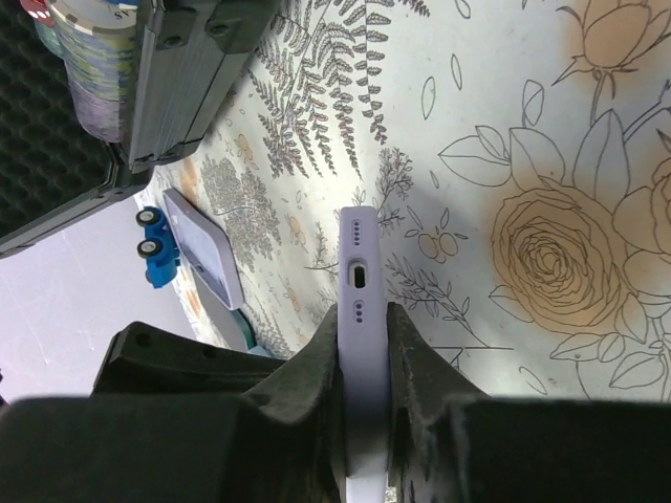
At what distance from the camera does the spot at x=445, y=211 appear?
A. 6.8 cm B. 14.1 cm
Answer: B.
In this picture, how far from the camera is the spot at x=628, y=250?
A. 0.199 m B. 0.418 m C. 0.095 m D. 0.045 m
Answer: C.
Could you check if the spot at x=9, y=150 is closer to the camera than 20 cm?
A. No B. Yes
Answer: A.
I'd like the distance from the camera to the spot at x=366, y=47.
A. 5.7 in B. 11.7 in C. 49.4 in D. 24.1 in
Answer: A.
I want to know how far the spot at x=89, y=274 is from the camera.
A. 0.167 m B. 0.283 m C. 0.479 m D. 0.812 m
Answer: D.
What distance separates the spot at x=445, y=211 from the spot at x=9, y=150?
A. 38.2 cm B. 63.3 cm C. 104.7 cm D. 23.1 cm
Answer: A.
